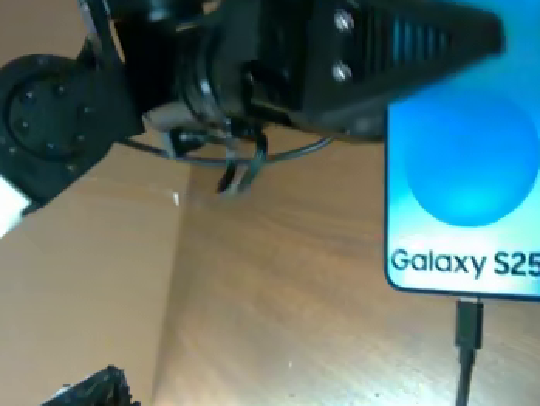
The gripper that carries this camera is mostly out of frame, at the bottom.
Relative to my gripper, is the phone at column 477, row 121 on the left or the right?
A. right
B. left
A

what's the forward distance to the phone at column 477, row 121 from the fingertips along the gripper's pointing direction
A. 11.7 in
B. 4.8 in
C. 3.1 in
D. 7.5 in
B

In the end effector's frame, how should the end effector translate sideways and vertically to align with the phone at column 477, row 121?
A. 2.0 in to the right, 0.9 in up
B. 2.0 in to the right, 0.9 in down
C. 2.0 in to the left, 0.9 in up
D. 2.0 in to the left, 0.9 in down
A

